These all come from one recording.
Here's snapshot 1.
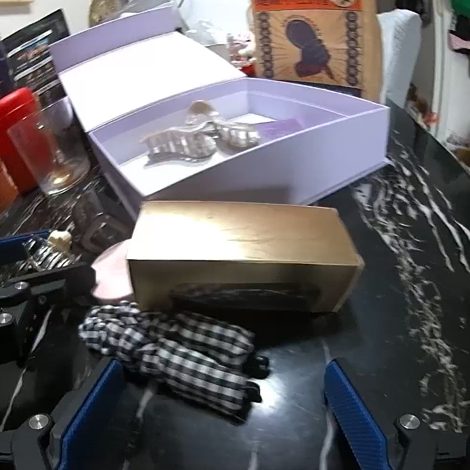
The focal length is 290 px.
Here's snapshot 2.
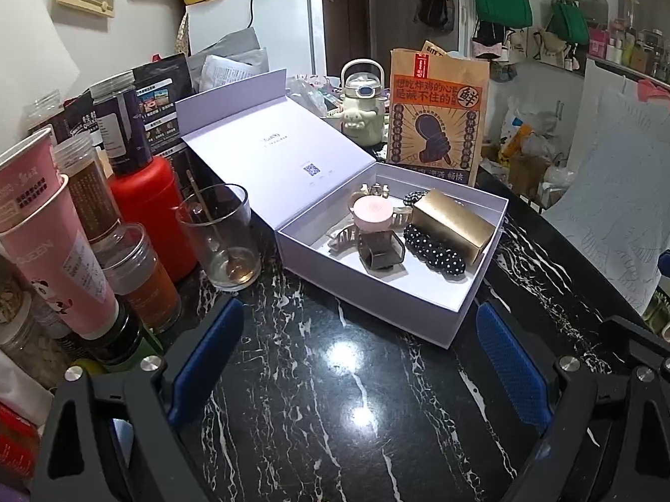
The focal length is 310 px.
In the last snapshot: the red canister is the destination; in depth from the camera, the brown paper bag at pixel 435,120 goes closer
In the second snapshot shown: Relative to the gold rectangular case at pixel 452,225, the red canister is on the left in the image.
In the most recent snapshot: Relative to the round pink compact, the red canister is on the left in the image.
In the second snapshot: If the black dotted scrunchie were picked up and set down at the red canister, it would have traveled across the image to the left.
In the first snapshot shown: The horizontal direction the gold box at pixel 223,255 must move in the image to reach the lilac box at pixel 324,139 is right.
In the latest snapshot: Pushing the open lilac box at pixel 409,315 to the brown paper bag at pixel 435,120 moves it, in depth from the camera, farther
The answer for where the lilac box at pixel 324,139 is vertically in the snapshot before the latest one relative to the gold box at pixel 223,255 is up.
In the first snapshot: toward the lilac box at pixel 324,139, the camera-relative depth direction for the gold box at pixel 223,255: farther
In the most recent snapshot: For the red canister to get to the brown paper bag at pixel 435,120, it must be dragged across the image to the right.
